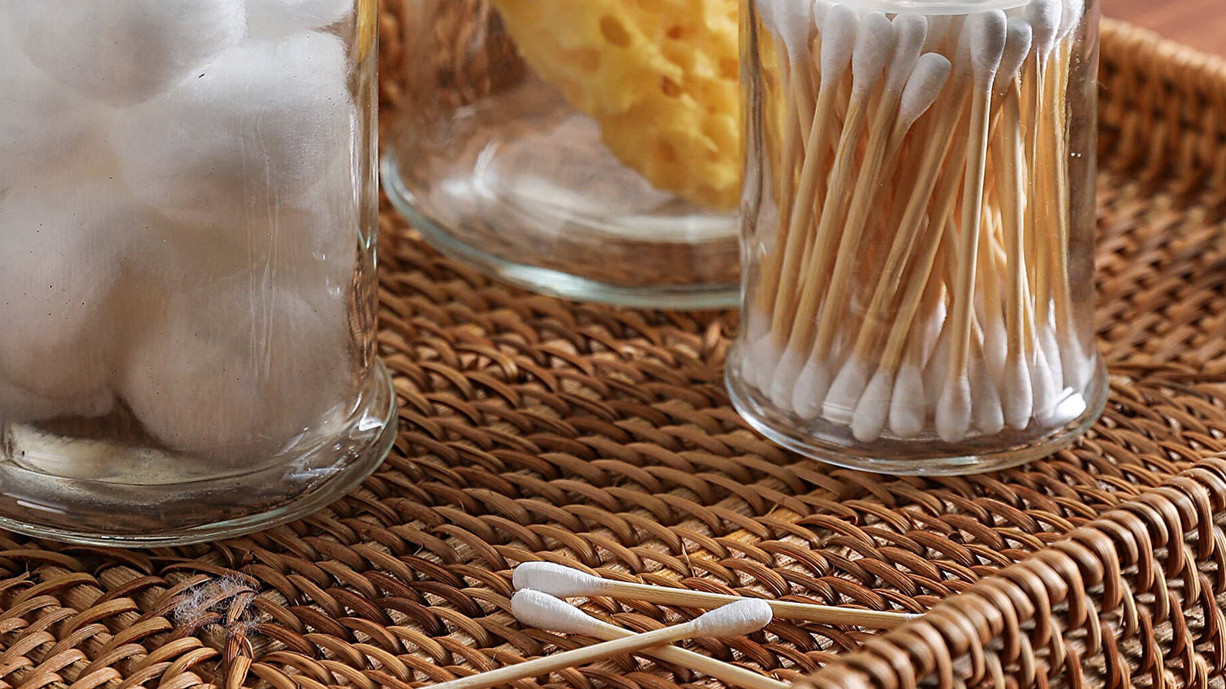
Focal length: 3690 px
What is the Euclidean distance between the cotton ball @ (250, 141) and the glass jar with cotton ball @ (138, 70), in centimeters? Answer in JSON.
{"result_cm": 2.3}
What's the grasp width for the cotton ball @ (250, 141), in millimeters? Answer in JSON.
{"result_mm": 38}
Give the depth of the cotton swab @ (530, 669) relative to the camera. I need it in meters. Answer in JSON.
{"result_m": 0.555}
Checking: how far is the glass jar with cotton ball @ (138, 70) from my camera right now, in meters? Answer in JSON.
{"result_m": 0.568}
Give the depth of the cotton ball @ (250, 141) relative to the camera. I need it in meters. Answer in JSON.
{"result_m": 0.580}
